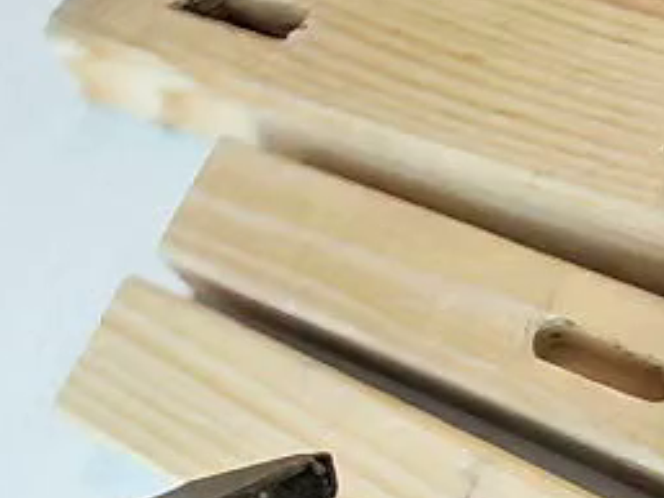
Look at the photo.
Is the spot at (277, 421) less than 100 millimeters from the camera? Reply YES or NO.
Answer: NO
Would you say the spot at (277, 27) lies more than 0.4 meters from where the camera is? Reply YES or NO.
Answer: NO
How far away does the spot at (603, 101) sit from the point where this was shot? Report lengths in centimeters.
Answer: About 15.9 centimeters from the camera.
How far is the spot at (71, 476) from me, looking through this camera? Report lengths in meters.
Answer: Roughly 0.202 meters.
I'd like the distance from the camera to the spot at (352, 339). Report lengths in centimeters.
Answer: It's roughly 16.4 centimeters from the lens.
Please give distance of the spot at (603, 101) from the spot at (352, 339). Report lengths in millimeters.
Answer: ~70 millimeters
